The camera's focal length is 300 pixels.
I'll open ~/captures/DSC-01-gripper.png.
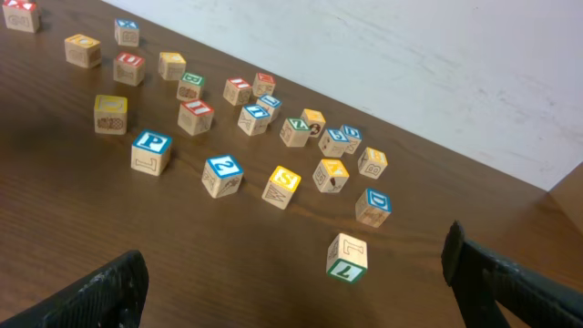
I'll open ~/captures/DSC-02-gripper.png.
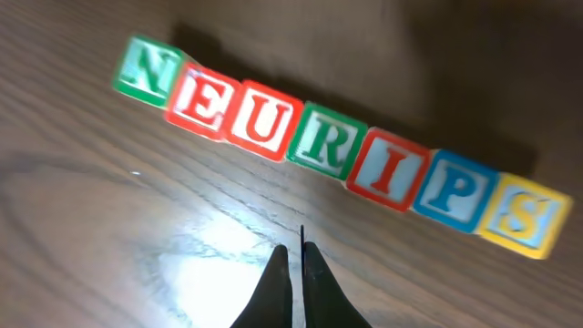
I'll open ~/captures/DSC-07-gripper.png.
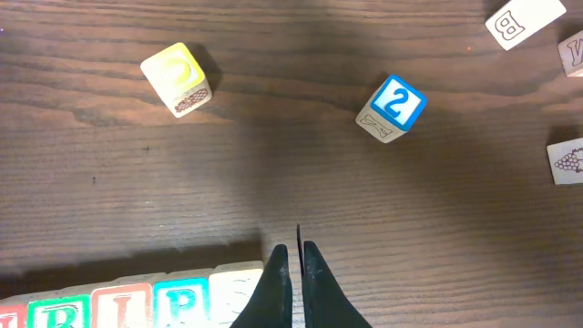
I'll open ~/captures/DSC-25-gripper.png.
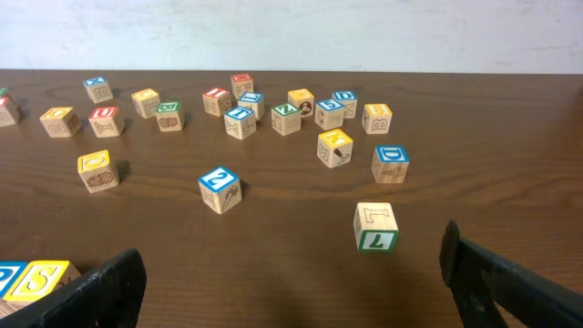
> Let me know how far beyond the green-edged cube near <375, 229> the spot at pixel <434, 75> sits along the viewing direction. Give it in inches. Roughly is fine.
about 13 inches
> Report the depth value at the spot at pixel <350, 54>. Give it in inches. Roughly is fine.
about 22 inches
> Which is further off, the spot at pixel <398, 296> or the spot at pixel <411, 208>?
the spot at pixel <411, 208>
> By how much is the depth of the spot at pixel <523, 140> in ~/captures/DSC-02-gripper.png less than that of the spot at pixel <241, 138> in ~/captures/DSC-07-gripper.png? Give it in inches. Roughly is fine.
2 inches
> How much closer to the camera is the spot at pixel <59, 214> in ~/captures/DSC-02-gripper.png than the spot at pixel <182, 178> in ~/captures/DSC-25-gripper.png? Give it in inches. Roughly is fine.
6 inches
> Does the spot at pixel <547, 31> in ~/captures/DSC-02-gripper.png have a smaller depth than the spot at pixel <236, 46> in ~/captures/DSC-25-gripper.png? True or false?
true
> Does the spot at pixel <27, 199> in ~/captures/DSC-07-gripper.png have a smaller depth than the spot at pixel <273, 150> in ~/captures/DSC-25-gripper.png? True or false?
true
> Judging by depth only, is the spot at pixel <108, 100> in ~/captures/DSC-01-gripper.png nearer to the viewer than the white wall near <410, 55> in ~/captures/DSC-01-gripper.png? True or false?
true
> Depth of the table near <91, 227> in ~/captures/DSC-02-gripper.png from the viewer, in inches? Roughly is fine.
about 7 inches
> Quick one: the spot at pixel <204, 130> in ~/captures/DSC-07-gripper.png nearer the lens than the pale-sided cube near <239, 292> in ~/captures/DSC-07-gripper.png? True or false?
false
